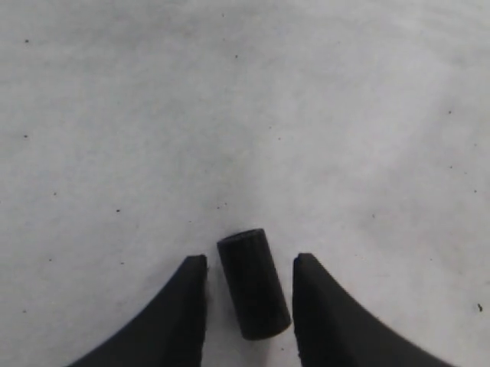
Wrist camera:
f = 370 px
the white cloth at (230, 115) z distance from camera: 0.142 metres
the black sleeve at (253, 285)–the white cloth at (230, 115) distance: 0.062 metres
the black sleeve at (253, 285) width (real): 0.017 metres
the black sleeve at (253, 285) distance from viewpoint: 0.121 metres
the black sleeve at (253, 285) tip-to-tip length: 0.034 metres
